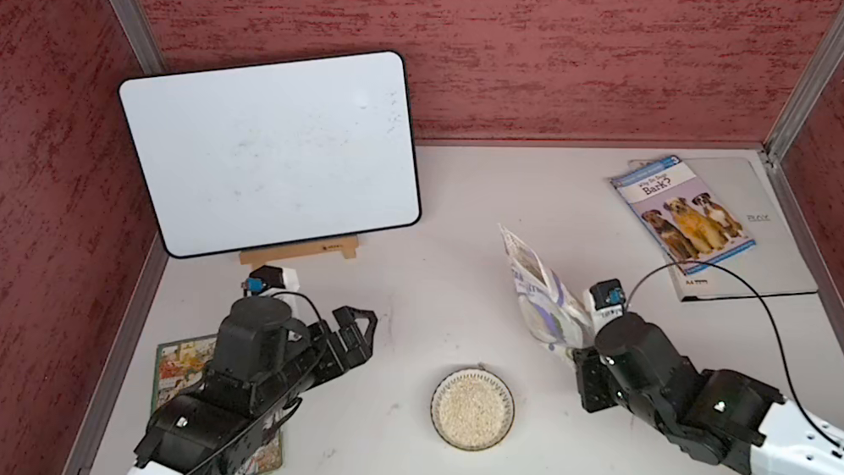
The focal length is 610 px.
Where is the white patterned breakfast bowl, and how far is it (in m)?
(473, 410), 0.839 m
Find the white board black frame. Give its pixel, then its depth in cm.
(237, 157), 94.6 cm
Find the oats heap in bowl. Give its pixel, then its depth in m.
(472, 410), 0.839 m
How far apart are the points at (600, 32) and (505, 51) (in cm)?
16.8
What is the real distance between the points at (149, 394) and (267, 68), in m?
0.51
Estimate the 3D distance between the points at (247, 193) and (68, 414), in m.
0.41
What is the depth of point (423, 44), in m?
1.08
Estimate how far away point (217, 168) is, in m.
0.94
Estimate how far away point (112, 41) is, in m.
1.00
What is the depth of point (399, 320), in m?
0.98
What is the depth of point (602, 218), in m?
1.11
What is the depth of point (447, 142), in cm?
127.6
